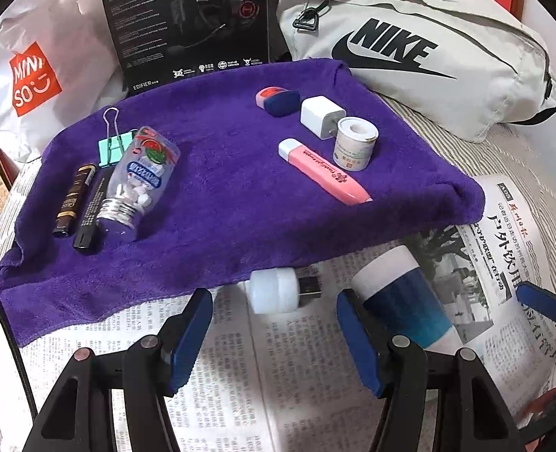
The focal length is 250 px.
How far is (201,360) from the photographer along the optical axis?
0.364ft

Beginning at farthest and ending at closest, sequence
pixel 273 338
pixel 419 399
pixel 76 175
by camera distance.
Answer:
pixel 76 175 → pixel 273 338 → pixel 419 399

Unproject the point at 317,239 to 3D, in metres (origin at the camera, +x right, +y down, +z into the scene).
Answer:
(0.019, 0.007, 0.118)

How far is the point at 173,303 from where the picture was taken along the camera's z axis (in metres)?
0.128

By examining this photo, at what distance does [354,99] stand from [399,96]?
0.090 m

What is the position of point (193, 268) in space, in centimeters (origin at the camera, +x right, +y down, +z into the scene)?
(-3.9, 2.0, 10.8)

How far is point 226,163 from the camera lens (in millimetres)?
181

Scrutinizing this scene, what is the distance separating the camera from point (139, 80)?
26.4cm

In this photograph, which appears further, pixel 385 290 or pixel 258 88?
pixel 258 88

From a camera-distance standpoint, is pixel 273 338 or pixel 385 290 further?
pixel 273 338

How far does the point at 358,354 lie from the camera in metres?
0.078

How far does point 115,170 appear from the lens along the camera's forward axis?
132 mm

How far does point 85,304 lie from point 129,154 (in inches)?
3.96

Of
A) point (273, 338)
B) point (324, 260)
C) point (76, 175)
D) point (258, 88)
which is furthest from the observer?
point (258, 88)

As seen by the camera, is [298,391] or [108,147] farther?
[108,147]

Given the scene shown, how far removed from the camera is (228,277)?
4.85 inches

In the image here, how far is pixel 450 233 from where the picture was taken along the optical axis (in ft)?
0.486

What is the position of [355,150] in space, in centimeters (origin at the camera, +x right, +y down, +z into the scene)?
(5.4, -5.3, 15.9)

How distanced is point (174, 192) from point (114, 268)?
3.16 inches

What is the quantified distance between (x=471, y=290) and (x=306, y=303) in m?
0.117

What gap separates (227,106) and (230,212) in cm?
13.7

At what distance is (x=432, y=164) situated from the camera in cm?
13.7

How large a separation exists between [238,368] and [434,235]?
15.2 cm
